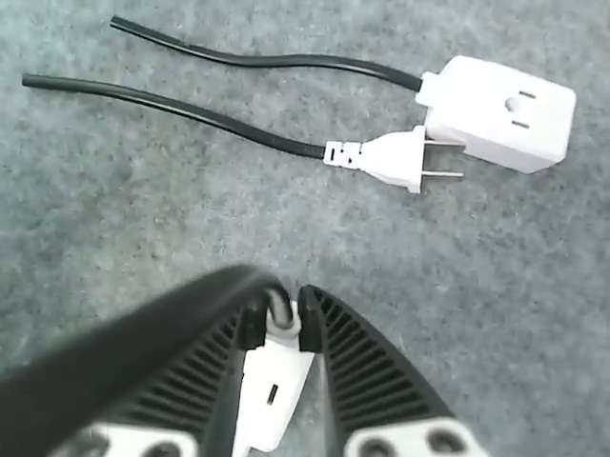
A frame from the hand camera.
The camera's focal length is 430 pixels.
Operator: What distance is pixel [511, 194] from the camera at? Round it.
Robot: around 17 centimeters
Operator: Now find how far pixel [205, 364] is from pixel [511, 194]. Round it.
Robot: around 14 centimeters
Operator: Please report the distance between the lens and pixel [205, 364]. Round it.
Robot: around 9 centimeters
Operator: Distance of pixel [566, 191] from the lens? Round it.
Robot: around 17 centimeters
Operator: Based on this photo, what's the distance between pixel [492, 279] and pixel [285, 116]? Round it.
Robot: around 10 centimeters
